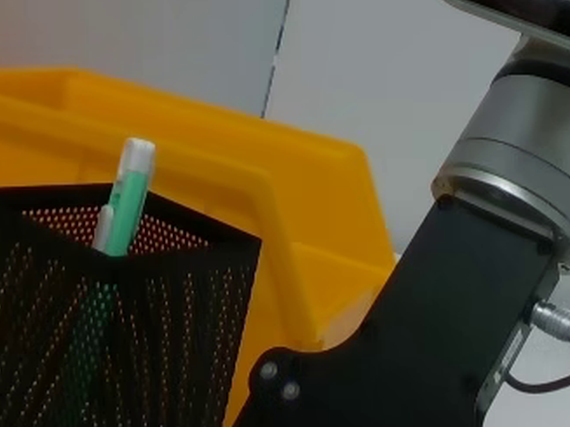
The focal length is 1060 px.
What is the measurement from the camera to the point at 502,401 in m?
0.582

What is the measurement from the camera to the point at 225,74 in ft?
2.723

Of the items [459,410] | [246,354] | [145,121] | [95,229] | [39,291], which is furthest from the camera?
[145,121]

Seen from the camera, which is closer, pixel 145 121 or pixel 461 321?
pixel 461 321

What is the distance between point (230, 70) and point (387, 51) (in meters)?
0.129

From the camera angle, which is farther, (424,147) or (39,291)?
(424,147)

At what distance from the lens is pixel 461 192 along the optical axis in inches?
11.90

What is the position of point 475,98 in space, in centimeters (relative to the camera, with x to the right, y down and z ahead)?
(15.1, -9.2, 83.4)

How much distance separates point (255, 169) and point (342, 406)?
6.64 inches

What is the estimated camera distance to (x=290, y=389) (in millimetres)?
287

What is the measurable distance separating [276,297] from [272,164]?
138 millimetres

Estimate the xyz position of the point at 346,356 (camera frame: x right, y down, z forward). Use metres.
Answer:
(0.016, 0.038, 0.287)

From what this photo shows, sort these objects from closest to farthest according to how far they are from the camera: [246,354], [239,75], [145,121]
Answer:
[246,354], [145,121], [239,75]

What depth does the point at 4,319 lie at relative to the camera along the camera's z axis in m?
0.348

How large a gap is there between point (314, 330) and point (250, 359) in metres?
0.035

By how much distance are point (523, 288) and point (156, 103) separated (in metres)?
0.340

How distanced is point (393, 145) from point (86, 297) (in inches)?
22.26

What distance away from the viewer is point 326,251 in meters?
0.565

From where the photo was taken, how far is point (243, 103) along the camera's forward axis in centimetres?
86.9

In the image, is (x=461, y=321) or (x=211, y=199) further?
(x=211, y=199)

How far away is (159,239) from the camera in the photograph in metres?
0.402

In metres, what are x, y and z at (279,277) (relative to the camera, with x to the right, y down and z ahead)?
(-0.002, 0.027, 0.440)

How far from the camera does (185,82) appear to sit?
779 millimetres
